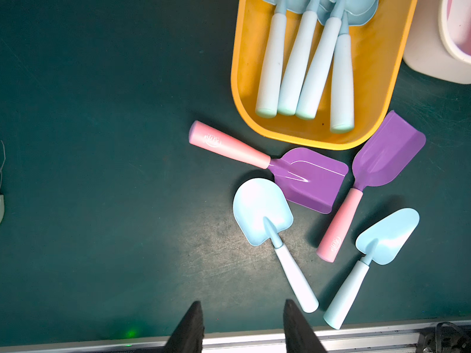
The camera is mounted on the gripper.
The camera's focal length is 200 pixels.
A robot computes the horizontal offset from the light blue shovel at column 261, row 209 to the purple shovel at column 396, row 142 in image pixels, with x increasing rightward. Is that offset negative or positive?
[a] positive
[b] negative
[a] positive
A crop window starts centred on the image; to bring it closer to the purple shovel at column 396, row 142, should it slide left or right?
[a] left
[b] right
[b] right
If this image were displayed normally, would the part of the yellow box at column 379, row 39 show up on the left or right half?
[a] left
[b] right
[b] right
